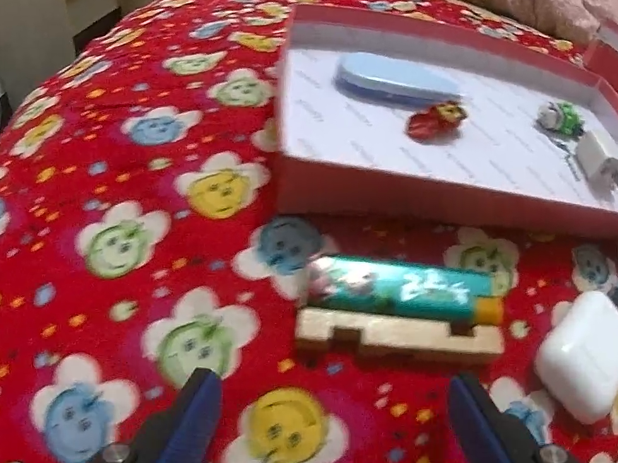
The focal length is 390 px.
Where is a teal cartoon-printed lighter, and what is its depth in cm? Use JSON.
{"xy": [339, 283], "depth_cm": 14.0}
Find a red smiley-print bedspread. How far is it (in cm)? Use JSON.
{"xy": [128, 255], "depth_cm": 14.3}
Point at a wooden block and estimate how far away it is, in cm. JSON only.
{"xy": [430, 340], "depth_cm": 13.3}
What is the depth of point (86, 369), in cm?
11.5
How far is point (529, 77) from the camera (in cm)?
26.3
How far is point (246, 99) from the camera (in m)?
0.195
